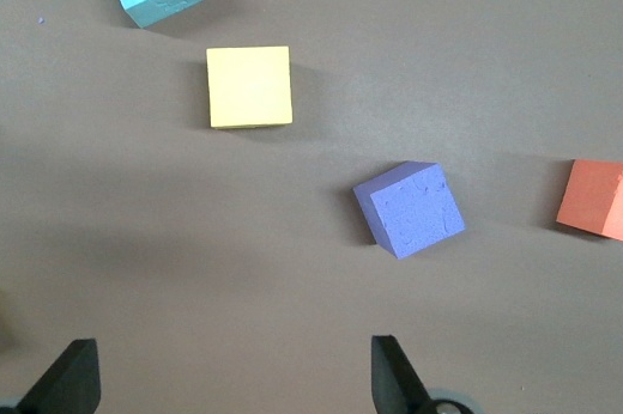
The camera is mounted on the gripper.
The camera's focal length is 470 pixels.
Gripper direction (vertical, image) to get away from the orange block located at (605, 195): down.
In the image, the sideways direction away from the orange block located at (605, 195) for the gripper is left.
